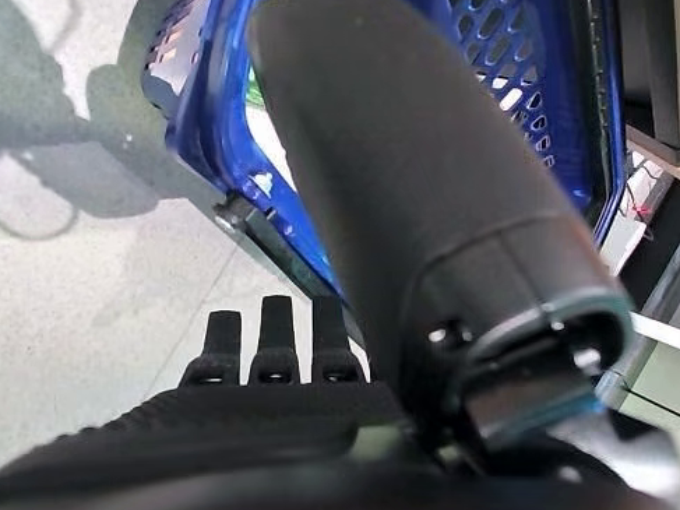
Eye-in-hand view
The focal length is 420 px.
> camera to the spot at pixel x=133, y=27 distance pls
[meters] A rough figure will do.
0.40m.
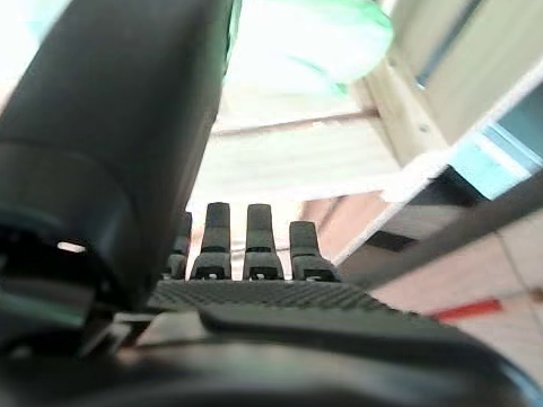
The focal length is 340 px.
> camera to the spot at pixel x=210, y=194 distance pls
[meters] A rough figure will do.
0.28m.
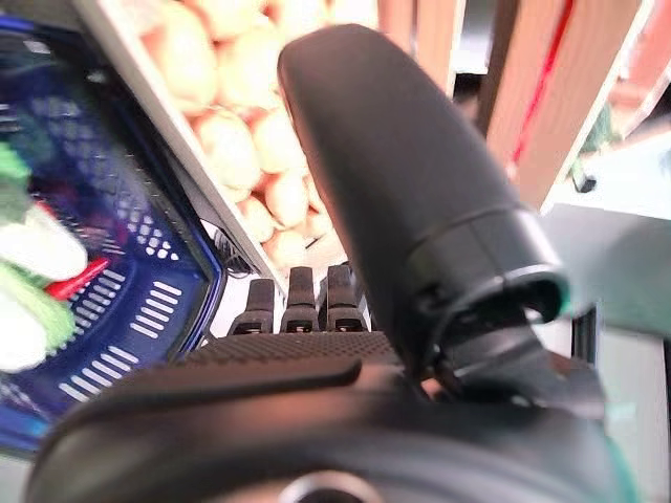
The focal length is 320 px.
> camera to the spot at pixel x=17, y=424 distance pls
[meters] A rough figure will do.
0.31m.
